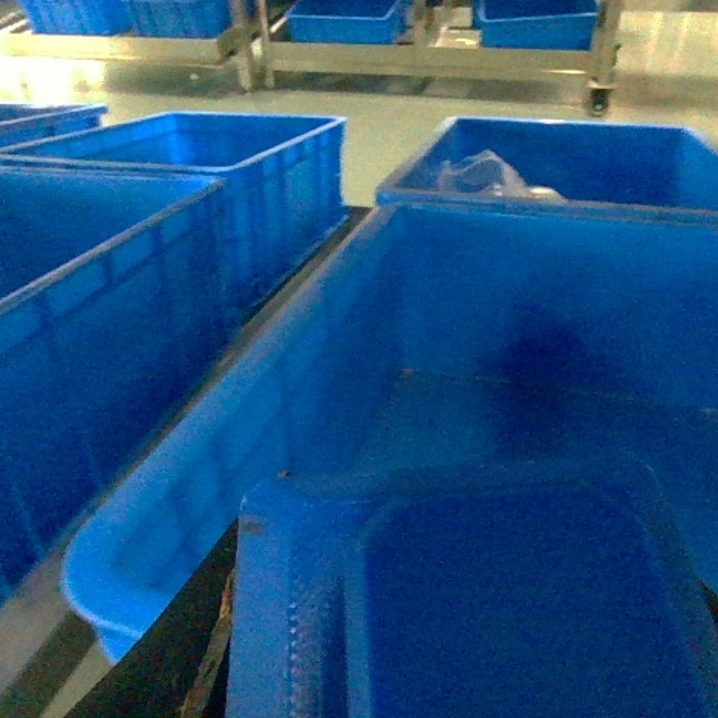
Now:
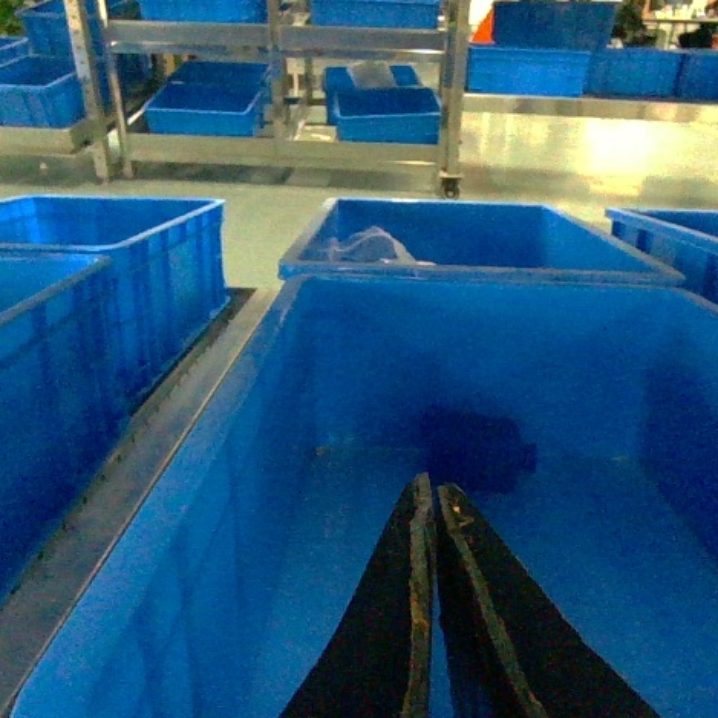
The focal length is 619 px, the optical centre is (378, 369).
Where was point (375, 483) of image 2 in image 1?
[452, 408]
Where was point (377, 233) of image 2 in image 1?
[489, 157]
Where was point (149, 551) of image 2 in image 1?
[192, 447]
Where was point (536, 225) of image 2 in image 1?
[670, 152]
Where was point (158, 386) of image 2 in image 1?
[270, 299]
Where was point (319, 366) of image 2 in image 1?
[408, 292]
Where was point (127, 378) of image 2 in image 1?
[240, 291]
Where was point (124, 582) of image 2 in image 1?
[168, 469]
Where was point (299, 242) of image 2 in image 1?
[402, 167]
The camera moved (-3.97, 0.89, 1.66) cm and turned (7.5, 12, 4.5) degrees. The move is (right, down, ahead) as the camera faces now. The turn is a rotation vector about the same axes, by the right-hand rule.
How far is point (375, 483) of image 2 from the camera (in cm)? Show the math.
Match in image 1: (452, 408)
Lens distortion: small
Corrected for the turn = (452, 408) rotated by (-7.5, -12, -4.5) degrees = (328, 490)
Disparity in x = 328 - 375 = -47 px
Pixels from centre = 328 - 378 = -50 px
Depth = (focal length * move right - pixels from centre * move ahead) / disparity = (619 * (-3.97) - (-50) * 1.66) / (-47) = (-2457.43 - (-83)) / (-47) = -2374.43 / (-47) = 50.5 cm
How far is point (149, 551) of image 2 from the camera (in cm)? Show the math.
Match in image 1: (192, 447)
Lens distortion: small
Corrected for the turn = (192, 447) rotated by (-7.5, -12, -4.5) degrees = (42, 565)
Disparity in x = 42 - 149 = -107 px
Pixels from centre = 42 - 378 = -336 px
Depth = (focal length * move right - pixels from centre * move ahead) / disparity = (619 * (-3.97) - (-336) * 1.66) / (-107) = (-2457.43 - (-557.76)) / (-107) = -1899.67 / (-107) = 17.8 cm
